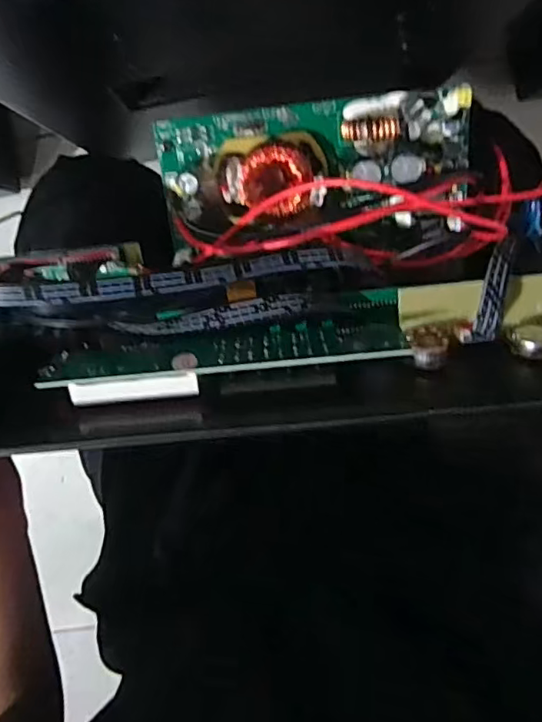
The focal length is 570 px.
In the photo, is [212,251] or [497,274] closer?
[497,274]

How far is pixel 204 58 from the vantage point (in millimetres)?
515

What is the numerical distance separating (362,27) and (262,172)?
0.316 m

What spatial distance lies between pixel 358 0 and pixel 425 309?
374 mm

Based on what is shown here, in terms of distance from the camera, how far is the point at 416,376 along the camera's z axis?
0.244 meters

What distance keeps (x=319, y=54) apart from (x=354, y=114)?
0.955 ft

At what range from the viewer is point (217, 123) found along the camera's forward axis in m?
0.273

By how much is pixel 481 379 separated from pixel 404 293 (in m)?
0.049

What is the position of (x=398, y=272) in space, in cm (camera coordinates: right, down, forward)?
(6.1, -4.4, 27.2)

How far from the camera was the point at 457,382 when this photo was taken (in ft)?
0.806

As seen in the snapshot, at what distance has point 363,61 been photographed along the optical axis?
50.9 centimetres

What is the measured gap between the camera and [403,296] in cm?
24.4

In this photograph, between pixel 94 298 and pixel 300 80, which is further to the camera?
pixel 300 80

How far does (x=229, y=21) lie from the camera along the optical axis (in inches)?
19.44

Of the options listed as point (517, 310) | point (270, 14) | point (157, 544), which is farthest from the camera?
point (270, 14)

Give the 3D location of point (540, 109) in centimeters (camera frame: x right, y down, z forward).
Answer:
(38.8, -36.4, 79.6)

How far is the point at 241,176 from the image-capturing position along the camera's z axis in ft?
0.877

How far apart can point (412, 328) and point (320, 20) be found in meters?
0.384

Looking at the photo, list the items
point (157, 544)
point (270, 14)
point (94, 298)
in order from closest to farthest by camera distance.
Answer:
point (94, 298) → point (157, 544) → point (270, 14)

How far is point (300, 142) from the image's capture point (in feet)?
0.911

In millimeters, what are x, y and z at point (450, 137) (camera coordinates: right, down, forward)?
(87, -109, 268)

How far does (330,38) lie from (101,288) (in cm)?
40.7

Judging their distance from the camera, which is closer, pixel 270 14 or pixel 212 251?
pixel 212 251
